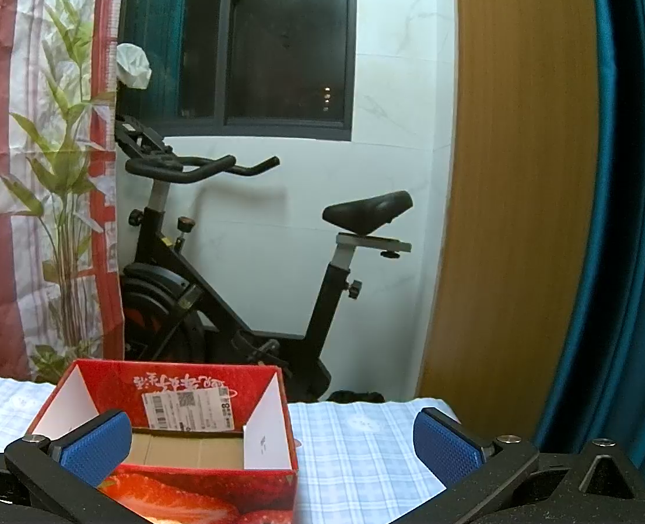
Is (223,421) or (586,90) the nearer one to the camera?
(223,421)

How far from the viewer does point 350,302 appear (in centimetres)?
151.8

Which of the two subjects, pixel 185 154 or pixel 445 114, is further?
pixel 185 154

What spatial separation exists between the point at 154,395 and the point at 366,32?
1.30 meters

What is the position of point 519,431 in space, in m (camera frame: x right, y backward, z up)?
(0.456, -0.860, -0.365)

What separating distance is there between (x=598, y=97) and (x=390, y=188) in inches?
31.67

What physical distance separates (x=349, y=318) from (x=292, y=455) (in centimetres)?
111.1

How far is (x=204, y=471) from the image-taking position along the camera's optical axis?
1.247ft

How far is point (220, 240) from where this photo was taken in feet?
5.09

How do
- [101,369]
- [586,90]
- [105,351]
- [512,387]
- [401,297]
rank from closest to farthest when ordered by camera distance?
[101,369] → [586,90] → [512,387] → [105,351] → [401,297]

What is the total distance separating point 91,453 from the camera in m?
0.09

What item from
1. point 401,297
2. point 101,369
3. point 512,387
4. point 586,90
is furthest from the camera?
point 401,297

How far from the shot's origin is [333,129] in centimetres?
149.9

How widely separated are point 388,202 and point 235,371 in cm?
62.9

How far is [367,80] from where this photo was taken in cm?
137.1

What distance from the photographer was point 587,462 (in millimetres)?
71

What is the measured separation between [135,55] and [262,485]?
1684 mm

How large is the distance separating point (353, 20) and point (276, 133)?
507 mm

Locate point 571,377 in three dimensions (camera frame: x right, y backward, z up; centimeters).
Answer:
(52.9, -78.4, -22.3)

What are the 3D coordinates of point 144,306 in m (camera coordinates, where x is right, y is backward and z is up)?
(-0.567, -1.306, -0.136)

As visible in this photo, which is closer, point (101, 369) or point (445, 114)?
point (101, 369)

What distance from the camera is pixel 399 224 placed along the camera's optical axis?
143.8 centimetres

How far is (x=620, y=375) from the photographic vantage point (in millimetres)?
692
